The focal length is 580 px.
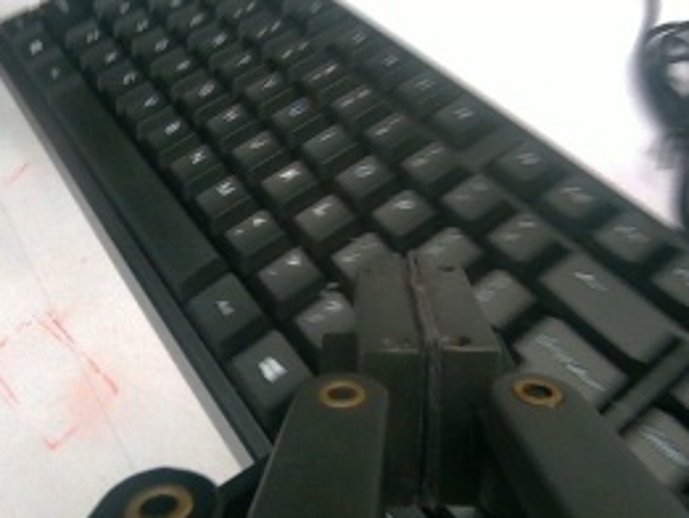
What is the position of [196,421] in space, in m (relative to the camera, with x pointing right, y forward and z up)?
(-0.041, 0.160, -0.045)

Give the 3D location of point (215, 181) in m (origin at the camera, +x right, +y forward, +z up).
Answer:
(-0.042, 0.187, 0.025)

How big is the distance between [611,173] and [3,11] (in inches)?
11.75

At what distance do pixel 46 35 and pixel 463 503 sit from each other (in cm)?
25.5

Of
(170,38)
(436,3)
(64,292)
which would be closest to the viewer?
(64,292)

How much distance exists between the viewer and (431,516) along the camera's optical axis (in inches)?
4.80

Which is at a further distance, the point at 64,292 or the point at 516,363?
the point at 64,292

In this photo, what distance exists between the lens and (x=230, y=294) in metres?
0.16

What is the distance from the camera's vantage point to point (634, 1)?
0.835 ft

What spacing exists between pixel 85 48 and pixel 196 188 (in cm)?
9.8

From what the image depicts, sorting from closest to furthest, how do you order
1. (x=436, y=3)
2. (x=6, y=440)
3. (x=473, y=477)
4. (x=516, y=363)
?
(x=473, y=477) < (x=516, y=363) < (x=6, y=440) < (x=436, y=3)

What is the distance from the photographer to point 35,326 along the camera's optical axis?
0.599 feet

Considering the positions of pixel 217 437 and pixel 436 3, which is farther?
pixel 436 3

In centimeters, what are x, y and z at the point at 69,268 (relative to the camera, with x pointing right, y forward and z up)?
(-9.3, 19.5, -0.3)

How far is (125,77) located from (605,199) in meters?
0.18

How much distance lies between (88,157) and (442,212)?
0.12 m

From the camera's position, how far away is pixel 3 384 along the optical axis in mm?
171

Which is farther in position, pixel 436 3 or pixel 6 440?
pixel 436 3

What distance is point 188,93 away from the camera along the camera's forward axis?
21.0cm

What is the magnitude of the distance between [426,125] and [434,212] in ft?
0.14

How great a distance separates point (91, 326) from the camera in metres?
0.18

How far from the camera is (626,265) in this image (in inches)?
5.94

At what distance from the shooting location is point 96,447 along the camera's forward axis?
0.518 feet
